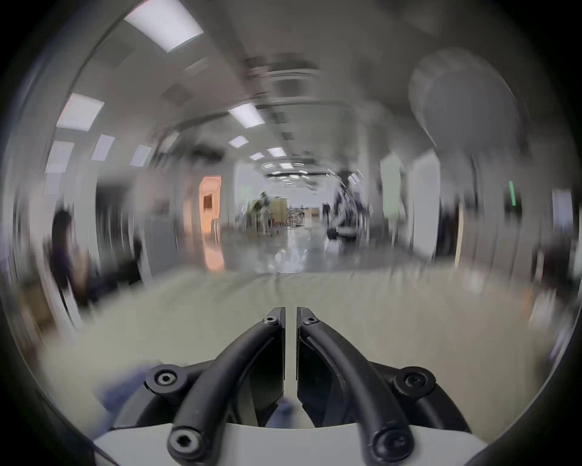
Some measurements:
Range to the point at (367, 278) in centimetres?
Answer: 77.1 cm
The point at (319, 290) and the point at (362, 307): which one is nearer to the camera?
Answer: the point at (362, 307)
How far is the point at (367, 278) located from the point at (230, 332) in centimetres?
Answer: 64.8 cm
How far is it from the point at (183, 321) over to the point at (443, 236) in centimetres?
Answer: 319.2 cm
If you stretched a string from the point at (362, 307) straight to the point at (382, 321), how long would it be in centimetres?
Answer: 10.6 cm
